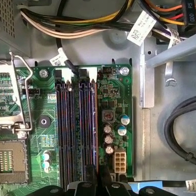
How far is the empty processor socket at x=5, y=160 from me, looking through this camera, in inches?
Estimated at 7.3 in.
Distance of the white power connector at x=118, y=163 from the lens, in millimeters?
About 176 mm from the camera.
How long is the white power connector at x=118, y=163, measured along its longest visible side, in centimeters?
I'd guess 2.0 cm.
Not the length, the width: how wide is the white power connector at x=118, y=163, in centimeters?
Looks like 1.1 cm.
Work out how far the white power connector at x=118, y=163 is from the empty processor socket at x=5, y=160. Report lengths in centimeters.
That's roughly 10.5 cm.
